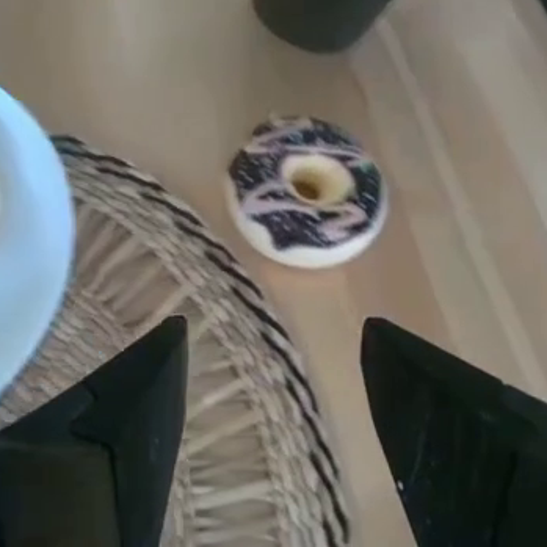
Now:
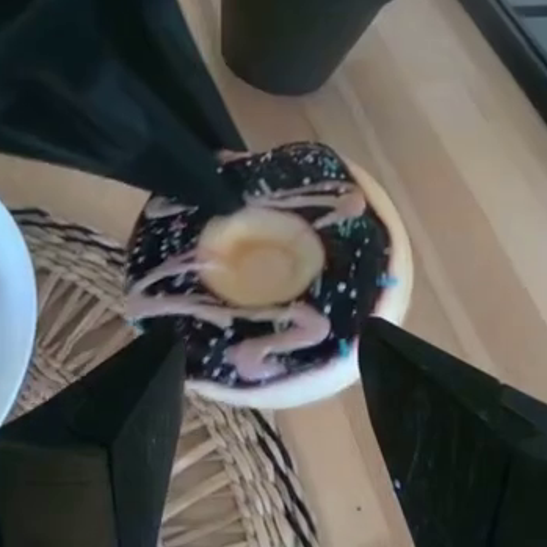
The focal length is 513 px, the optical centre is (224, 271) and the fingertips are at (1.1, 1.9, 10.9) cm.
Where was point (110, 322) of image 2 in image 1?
[144, 256]
